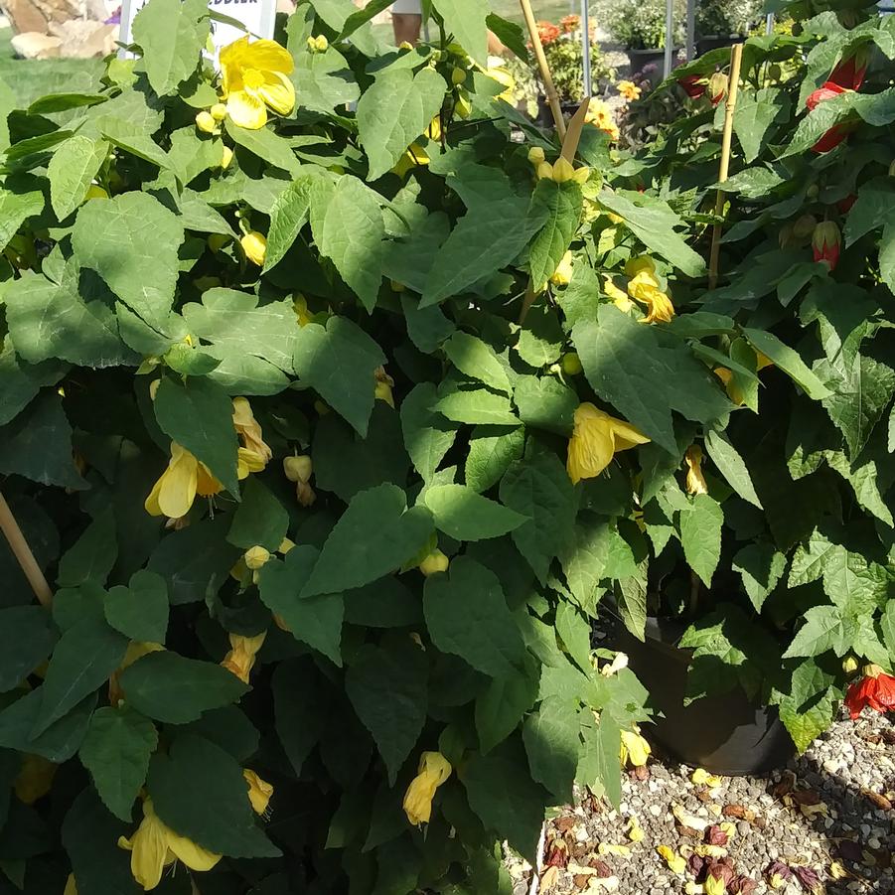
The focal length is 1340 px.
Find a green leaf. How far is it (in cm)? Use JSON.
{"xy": [646, 376], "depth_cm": 84.2}
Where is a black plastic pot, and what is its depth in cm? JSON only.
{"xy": [706, 718], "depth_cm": 135.7}
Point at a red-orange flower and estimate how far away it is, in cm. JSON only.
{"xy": [836, 128], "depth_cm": 99.8}
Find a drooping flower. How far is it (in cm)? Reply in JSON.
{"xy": [161, 849], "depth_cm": 80.2}
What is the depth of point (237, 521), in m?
0.841
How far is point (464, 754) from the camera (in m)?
0.978
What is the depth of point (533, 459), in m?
0.873
